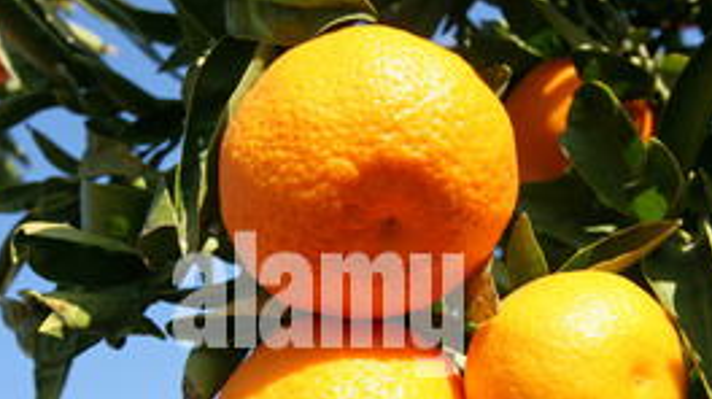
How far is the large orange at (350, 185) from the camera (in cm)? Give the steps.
Opposite edges: (218, 168), (519, 168)
Real span ~ 6.5 cm
Apparent span = 519 - 218 = 301 px
Focal length ~ 1760 px
Depth = focal length * real span / apparent span = 1760 * 6.5 / 301 = 38.0 cm
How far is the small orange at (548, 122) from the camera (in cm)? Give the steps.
Opposite edges: (518, 162), (653, 107)
Real span ~ 4.0 cm
Apparent span = sqrt((653 - 518)**2 + (162 - 107)**2) = 146 px
Depth = focal length * real span / apparent span = 1760 * 4.0 / 146 = 48.2 cm
